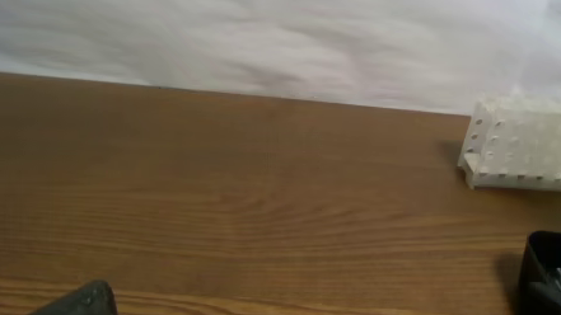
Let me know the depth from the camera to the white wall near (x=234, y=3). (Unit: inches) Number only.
22.5
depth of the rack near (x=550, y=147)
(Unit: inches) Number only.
16.9
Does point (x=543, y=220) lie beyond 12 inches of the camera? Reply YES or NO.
YES
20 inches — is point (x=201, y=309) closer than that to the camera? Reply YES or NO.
YES
